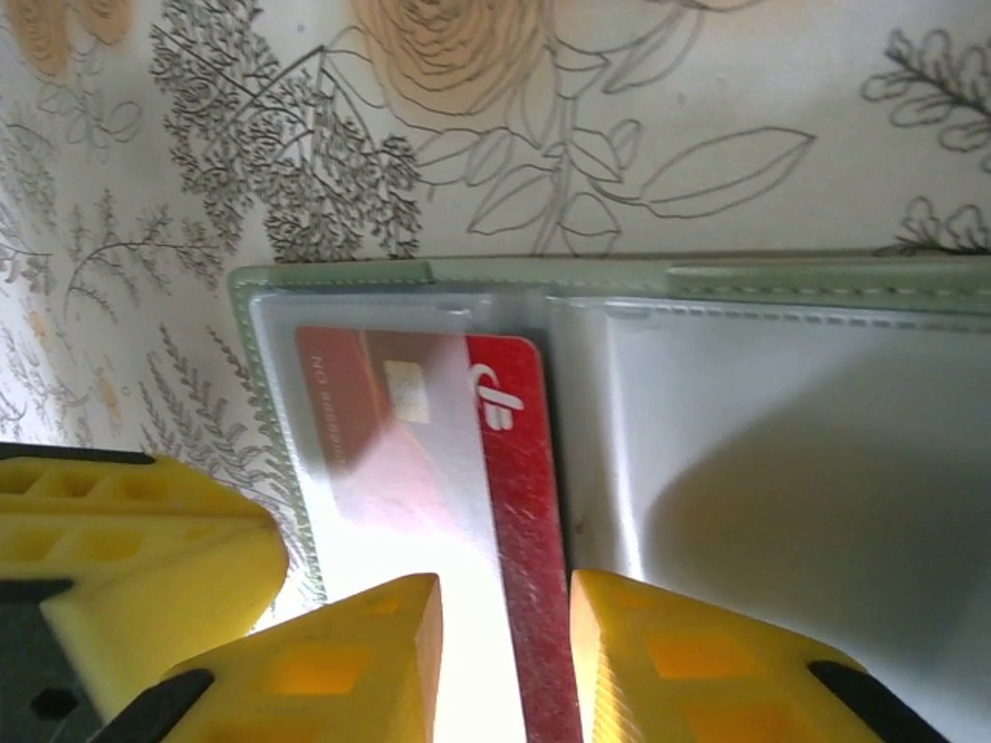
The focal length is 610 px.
Along the approach direction, how far must the gripper still advance to reach the red credit card at (507, 370), in cm? Just the number.

1.9

Does the extended centerline of the gripper come within 1.9 cm of the red credit card at (507, 370)? Return a boolean.

false

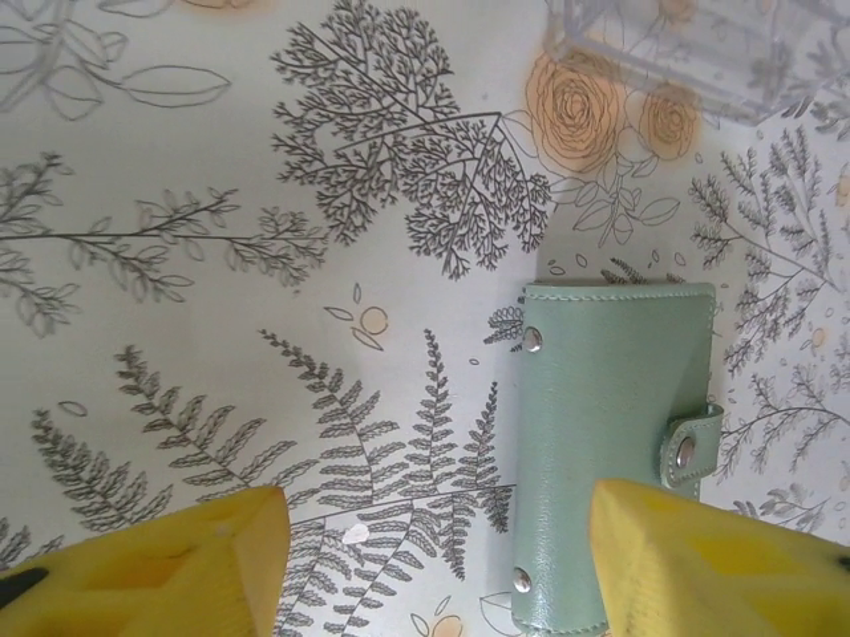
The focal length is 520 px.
Along the approach direction, how far must the gripper still advance to reach the silver snap stud at (533, 339), in cm? Just the number.

5.9

Does the extended centerline of the gripper come within 1.1 cm of the silver snap stud at (533, 339)? Return a boolean.

false

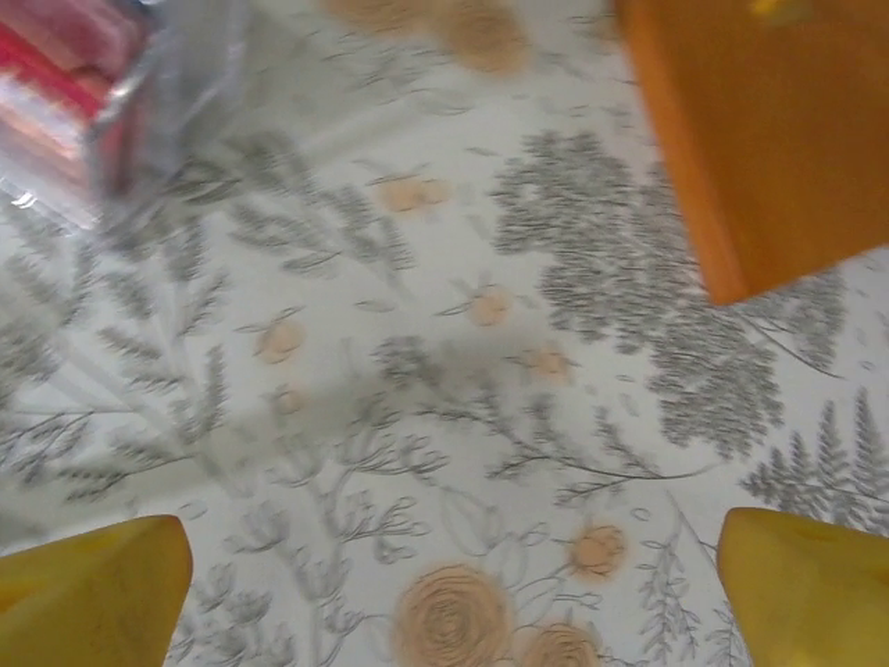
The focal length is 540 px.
Along the approach direction, how far must the gripper still advance to reach the wooden slab, in cm? Just the number.

14.4

